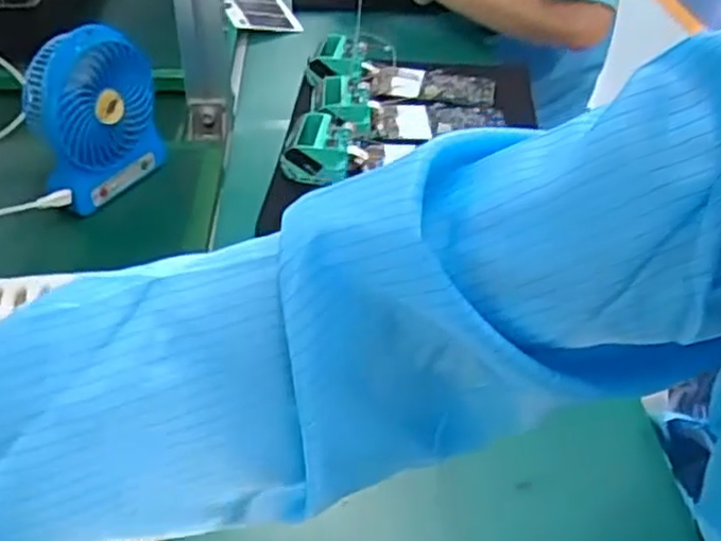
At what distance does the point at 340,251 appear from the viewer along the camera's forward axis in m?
0.238

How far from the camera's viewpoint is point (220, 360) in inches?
9.88

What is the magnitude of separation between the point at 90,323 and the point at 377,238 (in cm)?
10.2

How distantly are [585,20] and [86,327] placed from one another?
683 millimetres

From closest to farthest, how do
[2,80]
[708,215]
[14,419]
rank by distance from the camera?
[708,215], [14,419], [2,80]

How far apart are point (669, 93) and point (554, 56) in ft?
2.450

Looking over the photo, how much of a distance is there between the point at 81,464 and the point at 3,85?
63.7cm

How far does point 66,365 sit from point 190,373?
0.134ft

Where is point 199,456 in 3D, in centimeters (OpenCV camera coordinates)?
(-5.7, 6.6, 25.8)

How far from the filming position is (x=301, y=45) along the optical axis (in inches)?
36.15

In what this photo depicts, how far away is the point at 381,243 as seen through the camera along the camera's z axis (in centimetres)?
23.1

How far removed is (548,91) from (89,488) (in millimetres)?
863

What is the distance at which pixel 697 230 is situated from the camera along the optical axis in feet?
0.721

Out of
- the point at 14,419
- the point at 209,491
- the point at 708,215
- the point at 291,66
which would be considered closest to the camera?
the point at 708,215

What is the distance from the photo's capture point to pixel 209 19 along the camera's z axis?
88.8 centimetres

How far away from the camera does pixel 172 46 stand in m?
1.022

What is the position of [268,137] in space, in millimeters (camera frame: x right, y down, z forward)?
(-98, -140, 771)

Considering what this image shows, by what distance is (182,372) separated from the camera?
0.815 ft

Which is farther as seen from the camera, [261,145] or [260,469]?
[261,145]

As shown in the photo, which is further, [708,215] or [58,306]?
[58,306]

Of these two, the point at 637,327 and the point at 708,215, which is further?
the point at 637,327

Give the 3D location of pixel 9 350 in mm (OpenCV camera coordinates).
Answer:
(-116, 27, 239)

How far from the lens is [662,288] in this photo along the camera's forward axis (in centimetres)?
23.4
